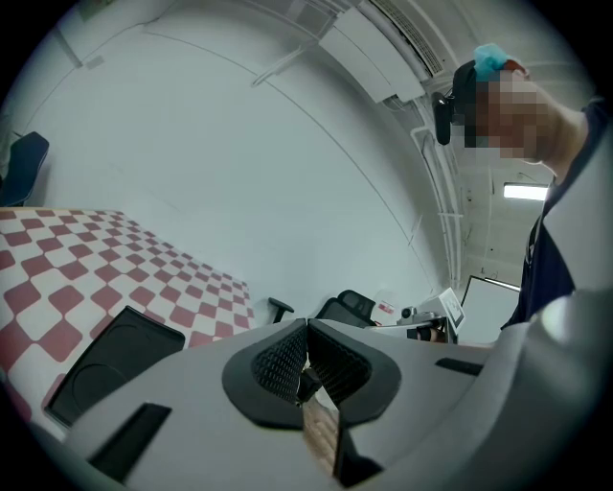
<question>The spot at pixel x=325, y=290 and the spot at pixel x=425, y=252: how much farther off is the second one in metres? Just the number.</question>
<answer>0.98</answer>
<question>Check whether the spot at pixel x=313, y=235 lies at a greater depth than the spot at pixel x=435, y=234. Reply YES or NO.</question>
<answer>NO</answer>
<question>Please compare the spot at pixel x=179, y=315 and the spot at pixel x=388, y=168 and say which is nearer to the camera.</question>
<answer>spot at pixel x=179, y=315</answer>
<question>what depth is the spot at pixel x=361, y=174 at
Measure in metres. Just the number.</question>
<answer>1.27</answer>
